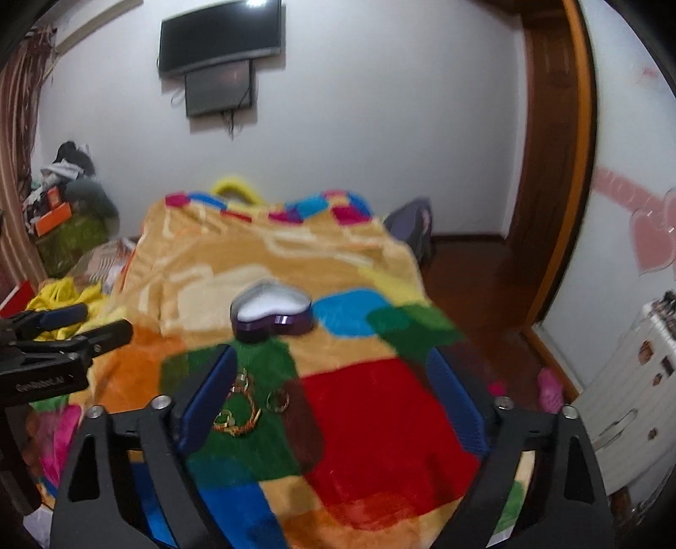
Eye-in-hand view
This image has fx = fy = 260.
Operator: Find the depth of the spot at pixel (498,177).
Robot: approx. 157 centimeters
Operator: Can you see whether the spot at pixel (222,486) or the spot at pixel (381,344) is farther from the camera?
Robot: the spot at pixel (381,344)
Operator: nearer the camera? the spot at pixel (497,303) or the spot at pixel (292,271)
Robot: the spot at pixel (292,271)
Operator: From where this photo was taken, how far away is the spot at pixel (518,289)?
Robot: approx. 133 centimeters
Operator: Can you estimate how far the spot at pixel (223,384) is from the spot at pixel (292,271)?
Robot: approx. 35 centimeters
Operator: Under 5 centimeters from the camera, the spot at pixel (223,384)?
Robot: no
